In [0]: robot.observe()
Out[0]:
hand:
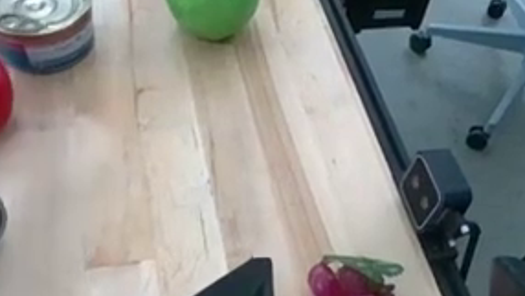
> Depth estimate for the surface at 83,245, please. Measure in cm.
40.6 cm.
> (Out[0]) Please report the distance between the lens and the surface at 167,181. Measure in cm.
44.4 cm.
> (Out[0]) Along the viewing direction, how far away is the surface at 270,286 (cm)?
10.2 cm.
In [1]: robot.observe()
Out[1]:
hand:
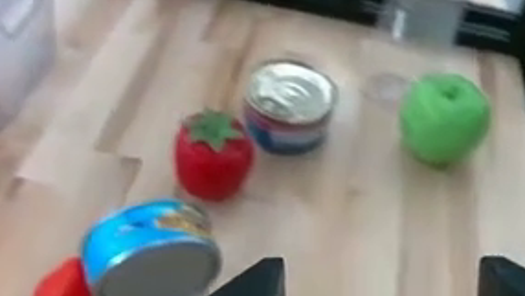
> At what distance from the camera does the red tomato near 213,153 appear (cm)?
45.1 cm.
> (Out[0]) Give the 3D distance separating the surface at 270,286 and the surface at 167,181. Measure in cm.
34.9 cm.
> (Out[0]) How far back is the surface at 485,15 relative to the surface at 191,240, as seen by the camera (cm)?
156.3 cm.
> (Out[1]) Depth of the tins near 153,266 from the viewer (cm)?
36.7 cm.
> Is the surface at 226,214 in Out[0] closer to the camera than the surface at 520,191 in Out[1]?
Yes.
